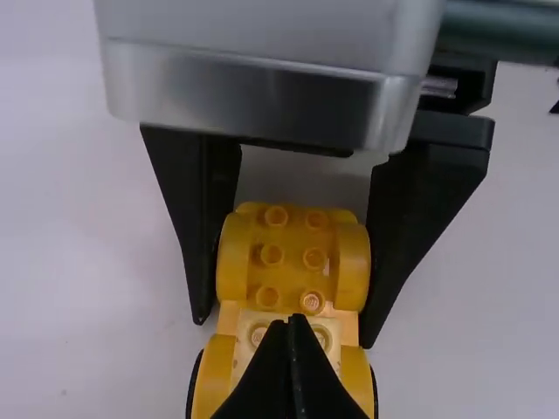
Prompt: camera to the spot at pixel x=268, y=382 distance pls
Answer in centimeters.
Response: Roughly 6.0cm.

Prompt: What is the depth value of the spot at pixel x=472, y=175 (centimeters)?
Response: 9.6cm from the camera.

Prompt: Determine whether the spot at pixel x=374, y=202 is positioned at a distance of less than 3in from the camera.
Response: No.

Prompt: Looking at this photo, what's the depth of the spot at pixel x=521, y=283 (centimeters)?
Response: 15.3cm, roughly.

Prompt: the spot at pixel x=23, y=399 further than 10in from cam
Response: No.

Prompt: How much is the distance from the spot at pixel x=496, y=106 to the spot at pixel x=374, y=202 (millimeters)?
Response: It comes to 120mm.

